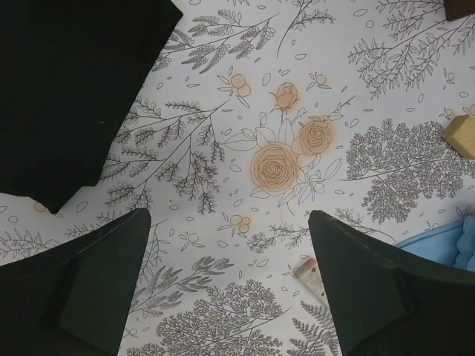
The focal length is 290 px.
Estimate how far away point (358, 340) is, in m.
0.094
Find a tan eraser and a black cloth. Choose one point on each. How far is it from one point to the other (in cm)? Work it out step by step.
Tan eraser: at (459, 133), depth ≈ 23.0 cm
Black cloth: at (78, 58), depth ≈ 18.7 cm
Difference in the image plane ≈ 28.5 cm
Depth difference = 23.0 − 18.7 = 4.3 cm
Distance = √(difference in the image plane² + depth difference²) = √(28.5² + 4.3²) = 28.8 cm
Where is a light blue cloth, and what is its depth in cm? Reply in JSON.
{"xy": [447, 245], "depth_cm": 25.7}
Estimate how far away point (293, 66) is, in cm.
21.8
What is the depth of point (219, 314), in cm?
25.0
